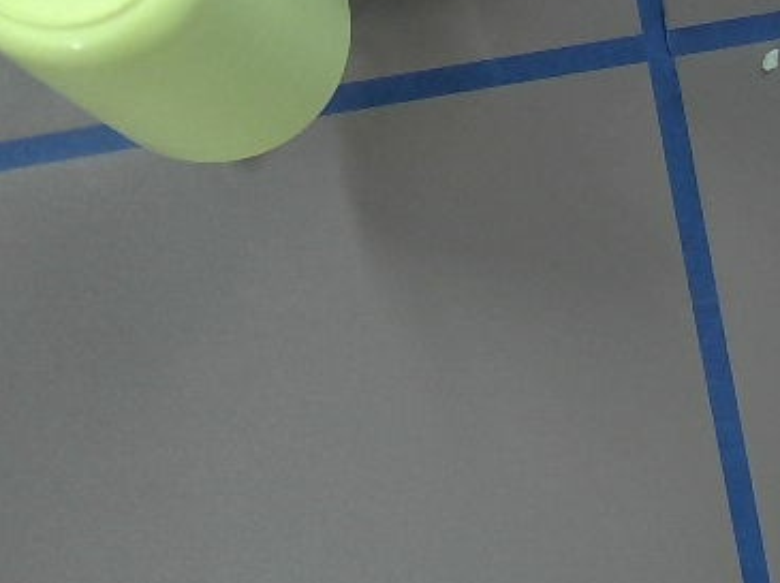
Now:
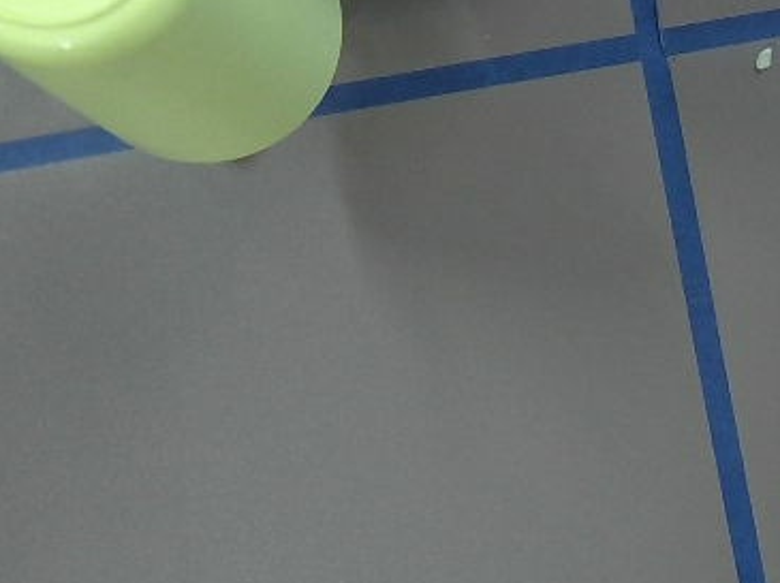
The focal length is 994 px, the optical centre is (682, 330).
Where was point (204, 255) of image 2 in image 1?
[210, 254]
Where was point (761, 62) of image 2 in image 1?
[768, 64]
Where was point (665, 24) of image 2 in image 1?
[672, 25]
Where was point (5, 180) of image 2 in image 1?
[12, 178]
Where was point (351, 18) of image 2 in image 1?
[359, 18]
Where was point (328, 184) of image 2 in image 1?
[334, 184]
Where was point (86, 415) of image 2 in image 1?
[92, 413]
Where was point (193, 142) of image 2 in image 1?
[201, 141]
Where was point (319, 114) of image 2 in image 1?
[327, 113]
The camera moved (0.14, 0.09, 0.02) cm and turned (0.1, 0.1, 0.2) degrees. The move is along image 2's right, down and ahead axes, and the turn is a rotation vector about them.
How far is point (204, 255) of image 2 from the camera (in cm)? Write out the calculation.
In image 1: (210, 254)
Lens distortion: small
Corrected for the turn = (210, 254) rotated by (-0.1, -0.1, -0.2) degrees = (208, 257)
Shift in x = 208 - 204 = 4 px, too small to triangulate
Depth by eye ≈ 34.2 cm
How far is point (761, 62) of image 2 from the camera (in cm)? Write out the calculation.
In image 1: (768, 64)
Lens distortion: small
Corrected for the turn = (768, 64) rotated by (-0.1, -0.1, -0.2) degrees = (765, 66)
Shift in x = 765 - 761 = 4 px, too small to triangulate
Depth by eye ≈ 35.5 cm
